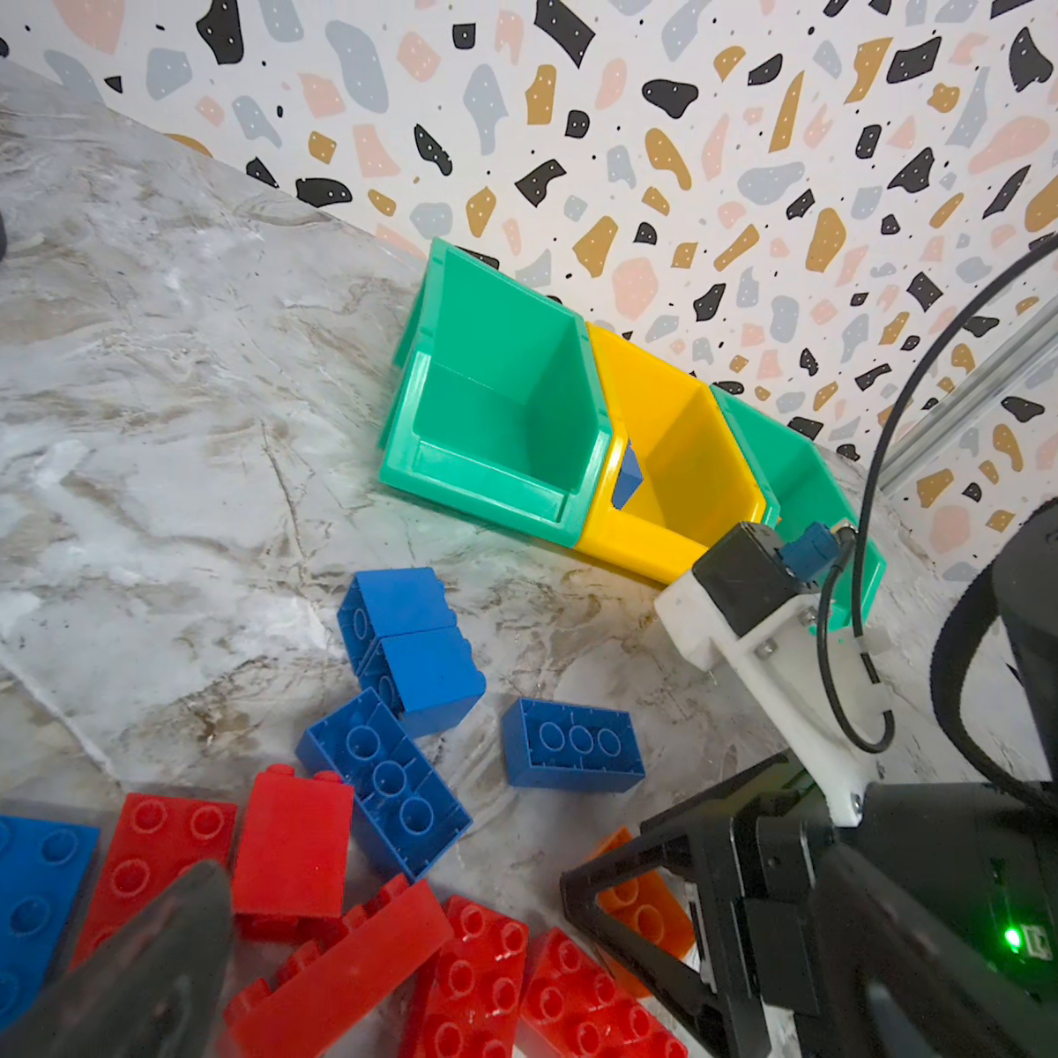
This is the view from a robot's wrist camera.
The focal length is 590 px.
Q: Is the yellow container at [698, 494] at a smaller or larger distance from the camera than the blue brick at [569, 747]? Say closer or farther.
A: farther
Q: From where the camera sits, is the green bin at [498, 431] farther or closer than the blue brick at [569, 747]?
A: farther
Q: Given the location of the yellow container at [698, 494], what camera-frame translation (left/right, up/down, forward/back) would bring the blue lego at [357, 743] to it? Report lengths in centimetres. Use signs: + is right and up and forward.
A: [19.4, 10.7, 22.2]
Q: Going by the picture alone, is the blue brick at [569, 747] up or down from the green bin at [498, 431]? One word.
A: down
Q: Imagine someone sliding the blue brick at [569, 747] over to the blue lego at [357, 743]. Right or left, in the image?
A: left
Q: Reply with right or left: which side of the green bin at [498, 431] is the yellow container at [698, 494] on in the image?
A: right
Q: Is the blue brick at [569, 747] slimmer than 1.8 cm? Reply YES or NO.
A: NO
